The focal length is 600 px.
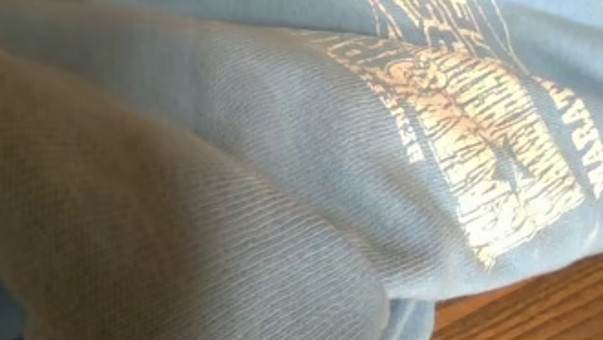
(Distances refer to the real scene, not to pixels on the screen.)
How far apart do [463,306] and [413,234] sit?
9.0cm

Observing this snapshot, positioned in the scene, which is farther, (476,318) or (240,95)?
(476,318)

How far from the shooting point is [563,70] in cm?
18.8

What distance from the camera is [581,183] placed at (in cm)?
18.6

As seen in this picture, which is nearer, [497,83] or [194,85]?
[194,85]

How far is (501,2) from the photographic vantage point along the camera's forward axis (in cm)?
18.1

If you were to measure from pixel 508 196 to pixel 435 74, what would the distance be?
40 millimetres

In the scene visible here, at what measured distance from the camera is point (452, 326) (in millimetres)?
228

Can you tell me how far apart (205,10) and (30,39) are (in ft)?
0.141

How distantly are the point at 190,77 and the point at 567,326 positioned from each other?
19.8 centimetres

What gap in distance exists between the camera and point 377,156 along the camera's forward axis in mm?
149

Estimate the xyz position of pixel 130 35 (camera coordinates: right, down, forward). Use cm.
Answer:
(-4.0, -3.1, 13.8)

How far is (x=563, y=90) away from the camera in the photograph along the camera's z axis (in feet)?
0.610

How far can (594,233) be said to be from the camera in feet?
0.644

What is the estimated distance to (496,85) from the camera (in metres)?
0.173

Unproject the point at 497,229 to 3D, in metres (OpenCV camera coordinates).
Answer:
(0.055, 0.017, 0.170)

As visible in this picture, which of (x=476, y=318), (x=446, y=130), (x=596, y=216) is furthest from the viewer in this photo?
(x=476, y=318)

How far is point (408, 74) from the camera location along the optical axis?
160 millimetres

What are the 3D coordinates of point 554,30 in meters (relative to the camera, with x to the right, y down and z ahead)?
(0.076, -0.042, 0.187)

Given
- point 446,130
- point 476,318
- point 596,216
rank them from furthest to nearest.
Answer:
point 476,318, point 596,216, point 446,130

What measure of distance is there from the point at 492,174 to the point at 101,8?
0.110 metres

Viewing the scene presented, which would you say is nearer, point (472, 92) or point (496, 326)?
point (472, 92)
